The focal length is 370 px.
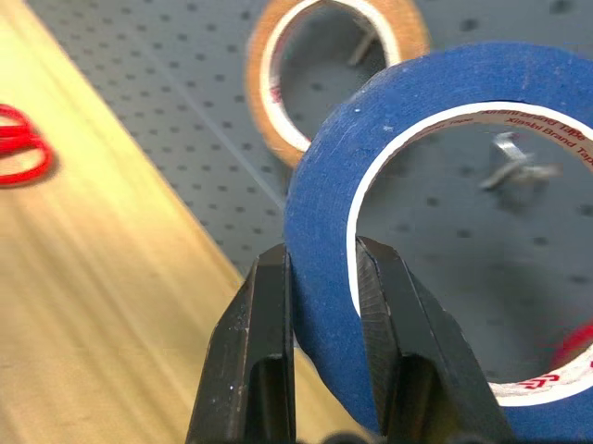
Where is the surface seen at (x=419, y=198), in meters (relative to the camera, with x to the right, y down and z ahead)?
(0.071, -0.013, 0.204)

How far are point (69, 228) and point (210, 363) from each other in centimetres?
26.2

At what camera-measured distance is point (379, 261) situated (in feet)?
0.278

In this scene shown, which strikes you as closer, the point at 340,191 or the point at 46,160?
the point at 340,191

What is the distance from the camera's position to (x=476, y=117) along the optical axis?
10.0 cm

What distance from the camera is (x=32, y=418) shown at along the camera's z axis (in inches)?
7.88

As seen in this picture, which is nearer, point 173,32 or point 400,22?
point 400,22

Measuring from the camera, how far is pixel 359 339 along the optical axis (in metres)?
0.086

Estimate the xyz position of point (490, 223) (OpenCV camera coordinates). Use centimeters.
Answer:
(10.2, 0.1, 18.7)

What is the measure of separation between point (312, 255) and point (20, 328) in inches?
8.84

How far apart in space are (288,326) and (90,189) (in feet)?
0.954

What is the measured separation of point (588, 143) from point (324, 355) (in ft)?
0.288

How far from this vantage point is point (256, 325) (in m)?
0.068

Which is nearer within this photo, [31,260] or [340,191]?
[340,191]

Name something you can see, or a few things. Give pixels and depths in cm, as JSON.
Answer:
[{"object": "bare hook", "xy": [514, 160], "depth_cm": 16.8}, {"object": "red scissors", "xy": [20, 153], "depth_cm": 29.1}, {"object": "tape", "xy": [435, 213], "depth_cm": 20.2}]

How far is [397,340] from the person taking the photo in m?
0.063

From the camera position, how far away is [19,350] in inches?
8.51

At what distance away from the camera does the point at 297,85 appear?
0.704ft
